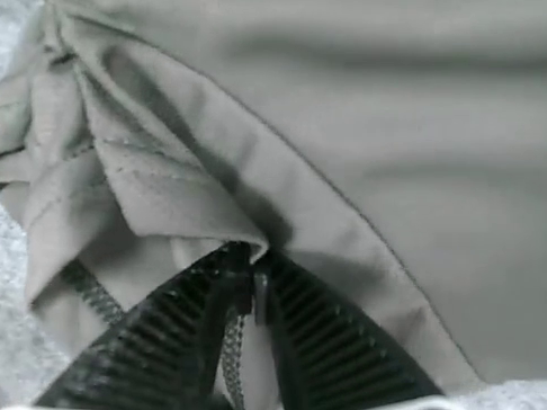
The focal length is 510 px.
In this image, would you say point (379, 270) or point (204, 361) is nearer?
point (204, 361)

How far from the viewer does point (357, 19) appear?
0.102 meters

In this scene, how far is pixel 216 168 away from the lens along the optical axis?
122 millimetres

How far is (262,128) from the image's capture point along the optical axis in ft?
0.382

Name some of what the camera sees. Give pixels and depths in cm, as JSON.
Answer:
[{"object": "olive shirt", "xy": [380, 96], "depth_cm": 11.1}]

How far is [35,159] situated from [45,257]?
23 mm

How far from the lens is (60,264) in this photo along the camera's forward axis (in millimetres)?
121

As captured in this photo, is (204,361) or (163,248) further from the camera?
(163,248)

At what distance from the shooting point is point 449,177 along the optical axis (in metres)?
0.117

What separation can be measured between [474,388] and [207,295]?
0.286 feet

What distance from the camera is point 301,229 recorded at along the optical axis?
0.127 m

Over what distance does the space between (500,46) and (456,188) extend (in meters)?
0.033

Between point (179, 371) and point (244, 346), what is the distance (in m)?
0.045

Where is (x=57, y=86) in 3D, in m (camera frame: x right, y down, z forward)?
(-0.046, -0.026, 0.111)

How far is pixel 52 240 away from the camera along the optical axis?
119 mm

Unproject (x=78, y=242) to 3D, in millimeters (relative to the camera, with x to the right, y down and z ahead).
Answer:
(-45, 9, 120)

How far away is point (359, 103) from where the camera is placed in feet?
0.367

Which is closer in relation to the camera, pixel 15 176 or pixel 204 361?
pixel 204 361
